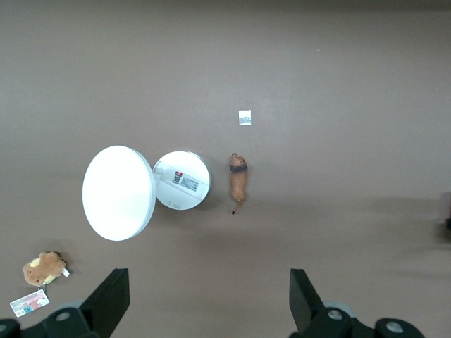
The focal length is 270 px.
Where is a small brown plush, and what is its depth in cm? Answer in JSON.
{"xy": [47, 267], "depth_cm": 58.3}
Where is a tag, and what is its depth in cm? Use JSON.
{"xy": [36, 299], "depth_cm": 61.8}
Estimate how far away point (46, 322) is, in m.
0.10
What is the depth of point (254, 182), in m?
0.56
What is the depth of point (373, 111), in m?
0.54
